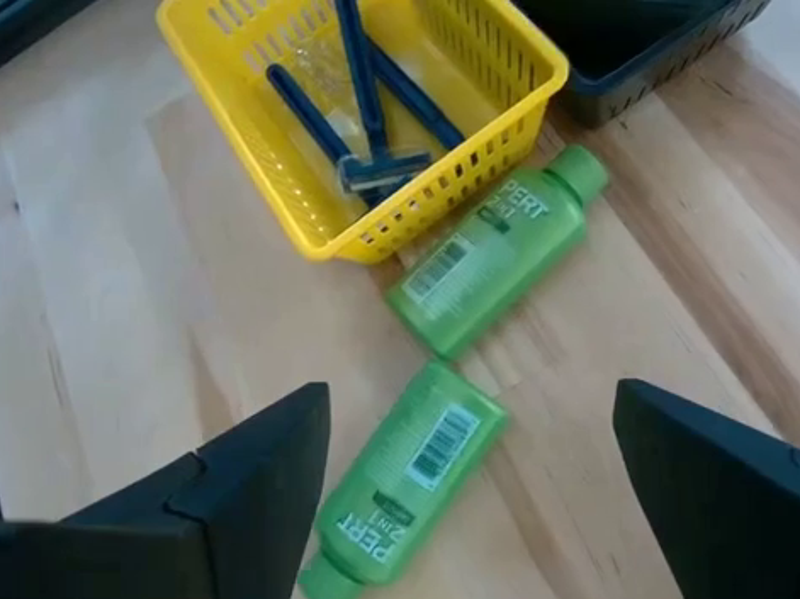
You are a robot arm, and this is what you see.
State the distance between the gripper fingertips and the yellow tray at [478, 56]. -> 17.8 cm.
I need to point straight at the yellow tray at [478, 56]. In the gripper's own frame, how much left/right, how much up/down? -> The gripper should go 0.9 cm right and 7.3 cm up.
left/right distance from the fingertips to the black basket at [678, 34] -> It's 7.3 cm right.
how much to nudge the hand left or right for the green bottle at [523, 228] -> Best guess: 2.4 cm right.
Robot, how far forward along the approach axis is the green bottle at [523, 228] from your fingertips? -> Approximately 11.0 cm.
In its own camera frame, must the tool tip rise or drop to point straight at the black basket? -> Up, in the image.
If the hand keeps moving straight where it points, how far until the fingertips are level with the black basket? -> 11.1 cm from the fingertips.
